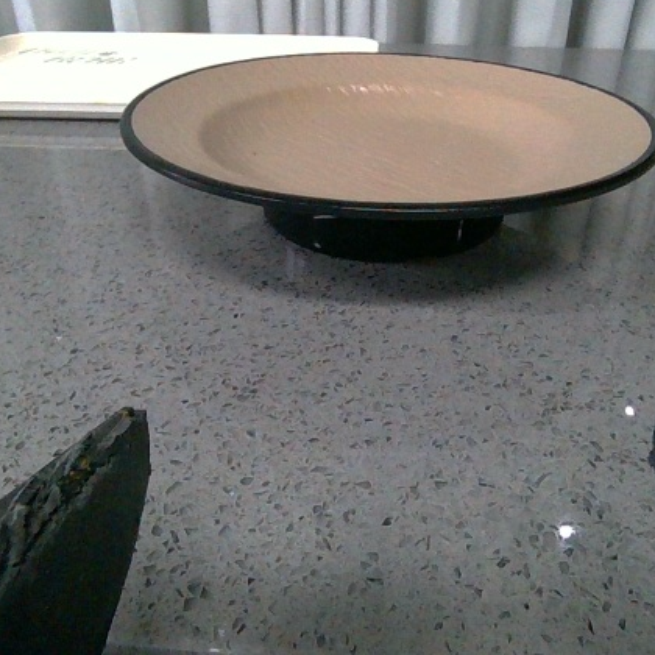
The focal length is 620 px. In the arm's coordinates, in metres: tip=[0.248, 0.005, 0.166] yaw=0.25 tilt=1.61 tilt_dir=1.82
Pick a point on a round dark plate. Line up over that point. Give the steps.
Round dark plate: pixel (392, 125)
Spot straight below the gripper: (384, 619)
Gap right in the image: about 0.020 m
Gap up in the image: about 0.257 m
Image right, in the arm's axes = (cos(yaw), sin(yaw)) = (cos(0.25), sin(0.25)) = (0.969, 0.247)
Image up, in the arm's axes = (-sin(yaw), cos(yaw)) = (-0.247, 0.969)
Move = gap right * image right + gap up * image up = 0.020 * (0.969, 0.247) + 0.257 * (-0.247, 0.969) = (-0.044, 0.254) m
Goal = tip + move = (0.248, 0.005) + (-0.044, 0.254) = (0.204, 0.259) m
Distance to move = sqrt((-0.044)^2 + 0.254^2) = 0.258 m
Already lined up (within 0.02 m)? 0.258 >= 0.02, so no
